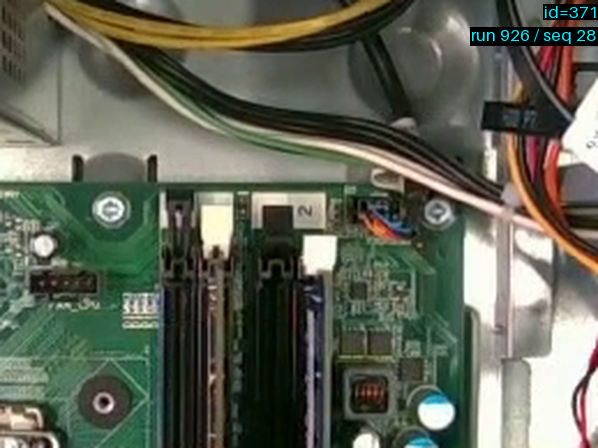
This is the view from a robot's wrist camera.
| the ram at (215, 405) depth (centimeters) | 19.6 |
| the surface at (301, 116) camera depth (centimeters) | 20.6 |
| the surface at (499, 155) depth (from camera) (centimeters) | 21.7 |
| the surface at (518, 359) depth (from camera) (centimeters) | 22.1 |
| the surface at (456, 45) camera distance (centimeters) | 22.1 |
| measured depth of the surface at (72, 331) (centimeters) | 20.1 |
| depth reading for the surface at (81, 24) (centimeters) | 18.9 |
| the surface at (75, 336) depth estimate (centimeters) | 20.1 |
